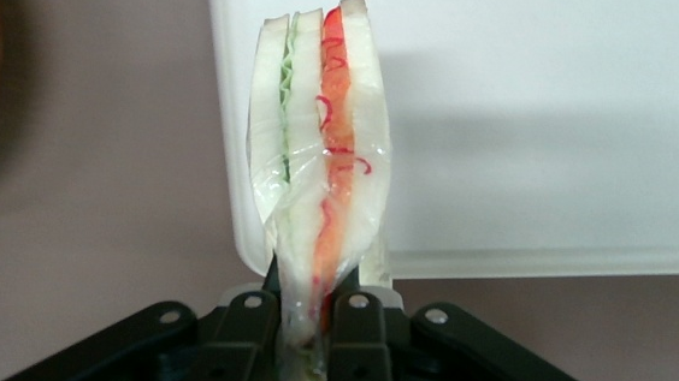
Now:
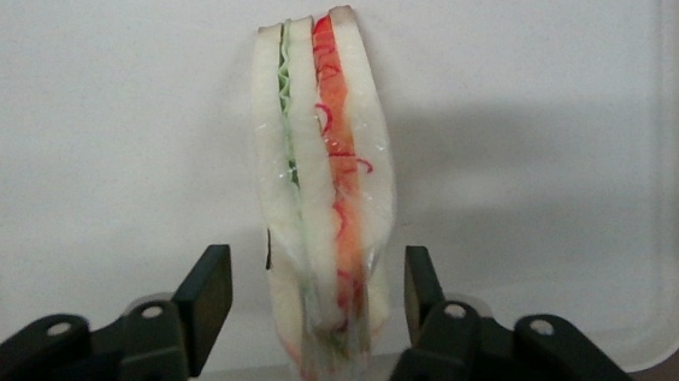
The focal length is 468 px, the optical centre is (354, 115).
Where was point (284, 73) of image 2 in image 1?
moved
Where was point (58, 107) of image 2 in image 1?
hidden
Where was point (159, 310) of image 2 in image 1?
on the gripper
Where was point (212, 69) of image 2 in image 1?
[422, 45]
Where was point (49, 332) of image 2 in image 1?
on the gripper
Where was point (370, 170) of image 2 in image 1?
moved
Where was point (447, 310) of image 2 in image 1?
on the gripper
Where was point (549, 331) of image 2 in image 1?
on the gripper
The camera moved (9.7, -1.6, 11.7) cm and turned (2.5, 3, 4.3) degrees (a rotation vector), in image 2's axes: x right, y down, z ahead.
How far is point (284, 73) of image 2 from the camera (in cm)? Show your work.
In image 1: it moved, so can't triangulate
Depth by eye ≈ 18.7 cm
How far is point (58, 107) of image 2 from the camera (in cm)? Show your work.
In image 1: hidden, so can't triangulate
Depth by eye ≈ 22.8 cm
